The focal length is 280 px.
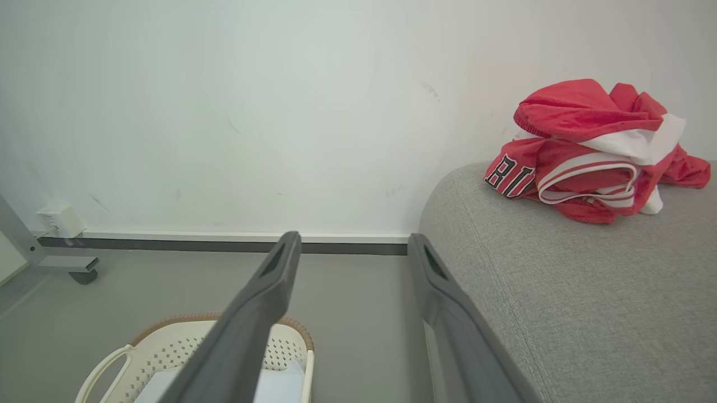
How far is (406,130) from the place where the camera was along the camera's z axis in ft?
1.892

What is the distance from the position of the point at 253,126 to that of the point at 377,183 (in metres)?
0.307

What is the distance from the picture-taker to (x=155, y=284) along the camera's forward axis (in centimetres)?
72.3

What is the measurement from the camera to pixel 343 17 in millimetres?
470

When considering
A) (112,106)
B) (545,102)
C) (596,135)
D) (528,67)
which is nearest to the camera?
(596,135)

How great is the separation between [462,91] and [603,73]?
259 millimetres

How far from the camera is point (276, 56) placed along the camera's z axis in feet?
1.688

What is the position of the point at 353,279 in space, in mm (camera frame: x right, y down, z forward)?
(-7, 145, 713)

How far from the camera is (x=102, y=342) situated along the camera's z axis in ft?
1.914

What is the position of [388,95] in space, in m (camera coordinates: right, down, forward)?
(0.064, -0.255, 0.540)

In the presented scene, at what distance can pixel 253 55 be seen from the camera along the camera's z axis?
0.517m

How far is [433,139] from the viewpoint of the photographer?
0.582 meters

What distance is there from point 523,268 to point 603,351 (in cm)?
9.2

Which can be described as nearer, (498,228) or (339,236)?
(498,228)

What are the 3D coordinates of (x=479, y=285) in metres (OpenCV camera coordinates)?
(0.129, 0.065, 0.282)

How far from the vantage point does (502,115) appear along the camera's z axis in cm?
54.2

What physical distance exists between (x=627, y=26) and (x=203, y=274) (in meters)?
1.067

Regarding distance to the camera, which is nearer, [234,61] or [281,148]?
[234,61]

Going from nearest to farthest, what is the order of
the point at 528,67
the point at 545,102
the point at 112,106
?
the point at 545,102 → the point at 528,67 → the point at 112,106

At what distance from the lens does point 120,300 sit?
68.1cm

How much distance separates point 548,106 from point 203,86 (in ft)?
2.000

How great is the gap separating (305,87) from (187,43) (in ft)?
0.781

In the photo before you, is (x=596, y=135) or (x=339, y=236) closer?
(x=596, y=135)
